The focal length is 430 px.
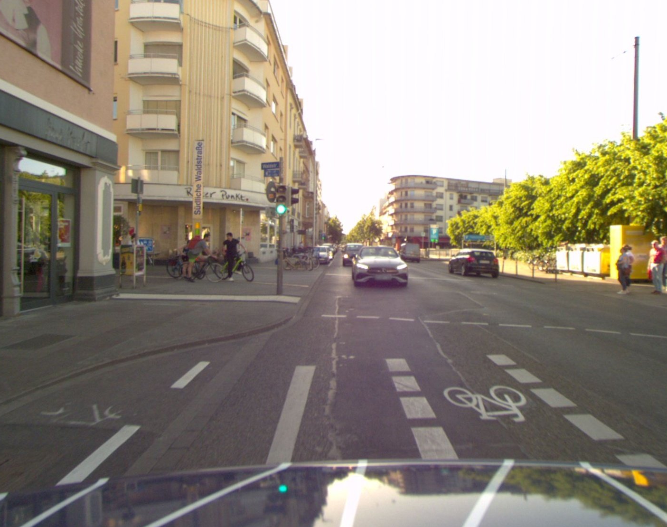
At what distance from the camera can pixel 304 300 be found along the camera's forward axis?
1218 centimetres

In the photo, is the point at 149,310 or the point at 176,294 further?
the point at 176,294

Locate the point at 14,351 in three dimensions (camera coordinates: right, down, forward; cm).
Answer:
(-447, 120, 631)

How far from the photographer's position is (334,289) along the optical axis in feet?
48.8

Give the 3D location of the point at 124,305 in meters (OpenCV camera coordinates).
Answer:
(-4.98, 0.96, 10.49)

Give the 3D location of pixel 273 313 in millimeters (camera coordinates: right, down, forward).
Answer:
(-1485, 1116, 10089)

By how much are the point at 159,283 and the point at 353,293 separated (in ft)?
23.4

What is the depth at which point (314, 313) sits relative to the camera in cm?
1017

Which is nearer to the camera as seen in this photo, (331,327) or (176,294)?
(331,327)

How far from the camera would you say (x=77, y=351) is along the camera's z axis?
648cm

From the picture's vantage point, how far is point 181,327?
26.8 feet

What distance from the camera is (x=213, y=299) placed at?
1203 cm

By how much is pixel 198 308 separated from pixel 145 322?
6.49ft

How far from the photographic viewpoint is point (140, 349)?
661cm

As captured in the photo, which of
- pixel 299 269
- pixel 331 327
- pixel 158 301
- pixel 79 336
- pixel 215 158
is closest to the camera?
pixel 79 336

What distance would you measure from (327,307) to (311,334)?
3.09m

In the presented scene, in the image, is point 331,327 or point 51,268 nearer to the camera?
point 331,327

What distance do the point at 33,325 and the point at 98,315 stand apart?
4.00 feet

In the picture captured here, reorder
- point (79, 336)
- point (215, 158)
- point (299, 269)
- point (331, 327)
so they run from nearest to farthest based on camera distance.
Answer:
point (79, 336)
point (331, 327)
point (299, 269)
point (215, 158)

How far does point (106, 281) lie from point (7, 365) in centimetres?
511

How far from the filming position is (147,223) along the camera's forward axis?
26.3 m

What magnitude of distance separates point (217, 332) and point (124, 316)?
8.30 ft

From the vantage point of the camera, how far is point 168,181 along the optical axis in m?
24.3
